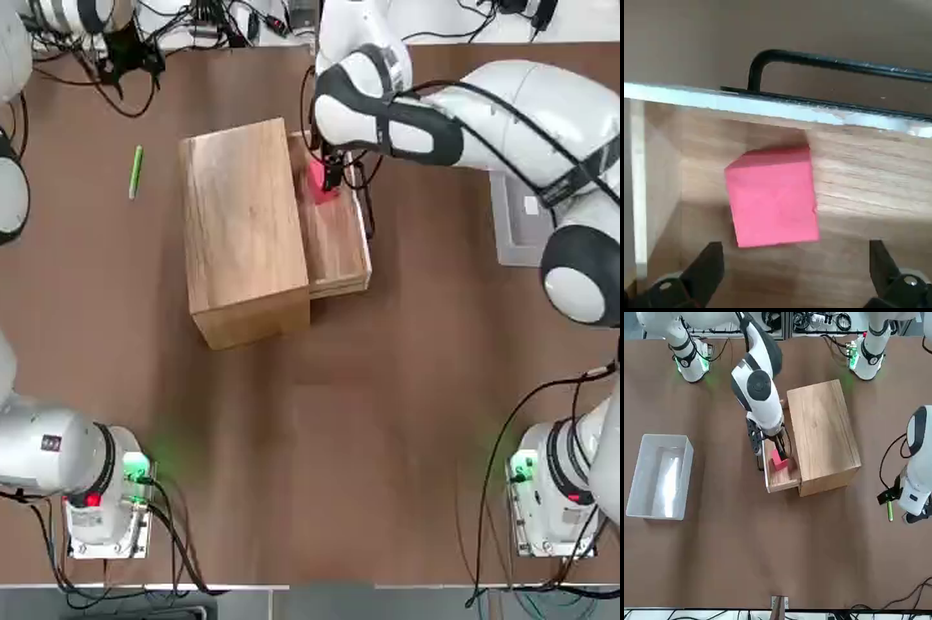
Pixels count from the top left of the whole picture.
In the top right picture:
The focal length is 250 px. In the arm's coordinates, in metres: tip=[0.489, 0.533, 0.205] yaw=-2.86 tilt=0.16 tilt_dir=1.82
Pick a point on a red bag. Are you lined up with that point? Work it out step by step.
Red bag: pixel (774, 196)
Where the gripper would land: (799, 230)
Offset right in the picture ≈ -0.016 m
Offset up in the picture ≈ 0.024 m
Picture right, in the arm's axes = (cos(yaw), sin(yaw)) = (cos(-2.86), sin(-2.86)) = (-0.961, -0.278)
Picture up, in the arm's axes = (-sin(yaw), cos(yaw)) = (0.278, -0.961)
Move = offset right * picture right + offset up * picture up = -0.016 * (-0.961, -0.278) + 0.024 * (0.278, -0.961) = (0.022, -0.019) m
Goal = tip + move = (0.489, 0.533) + (0.022, -0.019) = (0.511, 0.514) m
Distance to move = sqrt(0.022^2 + (-0.019)^2) = 0.029 m
Lined up (within 0.02 m)? 0.029 >= 0.02, so no
